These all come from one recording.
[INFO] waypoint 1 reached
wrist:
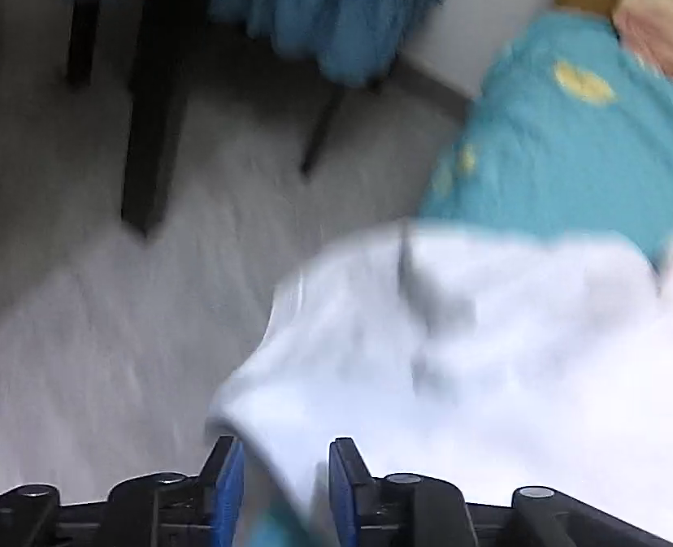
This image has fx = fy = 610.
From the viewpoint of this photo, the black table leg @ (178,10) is 59.7 centimetres away.
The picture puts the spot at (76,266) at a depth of 72.2 centimetres.
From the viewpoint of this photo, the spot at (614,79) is 59.5 centimetres away.
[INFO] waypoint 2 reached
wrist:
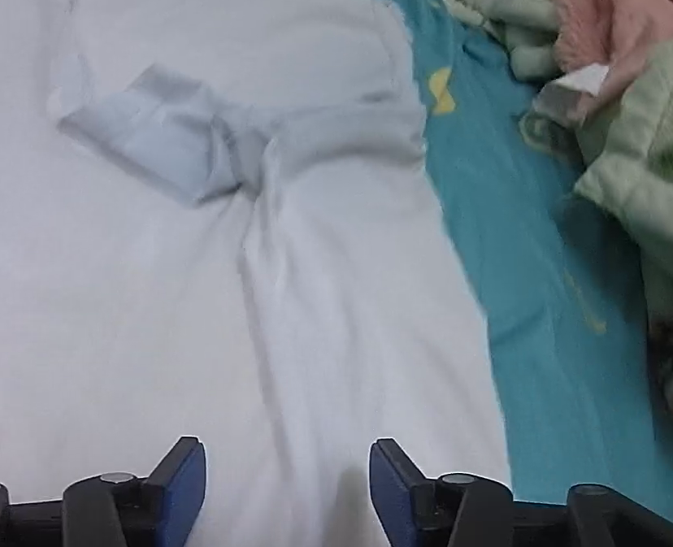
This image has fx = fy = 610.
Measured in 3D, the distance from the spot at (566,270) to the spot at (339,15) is 26.1 centimetres.
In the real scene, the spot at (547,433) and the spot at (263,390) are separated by 19.7 centimetres, point to point.
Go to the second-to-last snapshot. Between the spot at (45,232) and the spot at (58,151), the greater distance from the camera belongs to the spot at (58,151).
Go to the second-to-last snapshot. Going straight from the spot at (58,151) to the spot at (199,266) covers 30.6 centimetres.
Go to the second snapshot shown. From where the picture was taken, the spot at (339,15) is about 43.4 centimetres away.
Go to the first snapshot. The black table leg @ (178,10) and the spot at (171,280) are 34.1 centimetres apart.
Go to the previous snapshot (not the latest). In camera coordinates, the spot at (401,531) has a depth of 9.4 centimetres.
